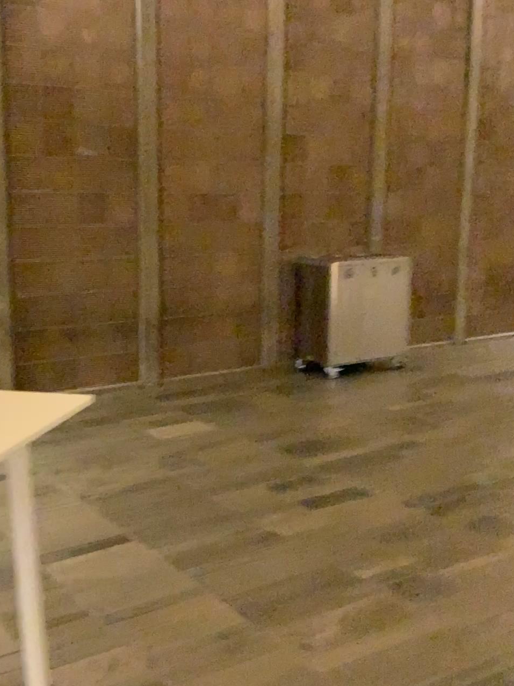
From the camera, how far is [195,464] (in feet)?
16.2

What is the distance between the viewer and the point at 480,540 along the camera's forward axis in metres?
3.98

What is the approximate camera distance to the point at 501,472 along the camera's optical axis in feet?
15.9

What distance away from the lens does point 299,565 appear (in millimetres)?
3672

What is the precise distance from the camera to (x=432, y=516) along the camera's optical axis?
13.9 ft

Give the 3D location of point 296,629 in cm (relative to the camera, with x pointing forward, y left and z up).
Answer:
(312, -14, -104)

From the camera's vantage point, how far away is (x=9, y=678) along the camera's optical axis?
9.05 ft

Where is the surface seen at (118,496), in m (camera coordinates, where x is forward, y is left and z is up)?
(4.41, 0.72, -0.80)

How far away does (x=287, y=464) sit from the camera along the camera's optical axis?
4974 millimetres

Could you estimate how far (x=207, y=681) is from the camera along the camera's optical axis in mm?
2757

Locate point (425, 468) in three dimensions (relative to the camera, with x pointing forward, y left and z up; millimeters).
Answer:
(4905, -949, -713)

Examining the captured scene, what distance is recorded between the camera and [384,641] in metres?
3.05
